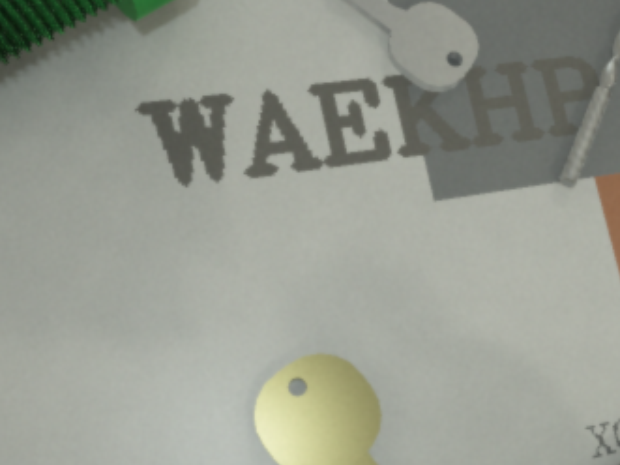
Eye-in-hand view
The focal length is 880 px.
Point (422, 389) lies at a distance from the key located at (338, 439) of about 2 centimeters.
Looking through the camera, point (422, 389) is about 19 centimeters away.
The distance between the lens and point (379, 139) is 21 centimeters.
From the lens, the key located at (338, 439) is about 19 centimeters away.
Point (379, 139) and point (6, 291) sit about 9 centimeters from each other.
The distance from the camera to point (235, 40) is 22 centimeters.
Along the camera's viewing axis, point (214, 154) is 21 centimeters out.
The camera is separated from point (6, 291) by 20 centimeters.
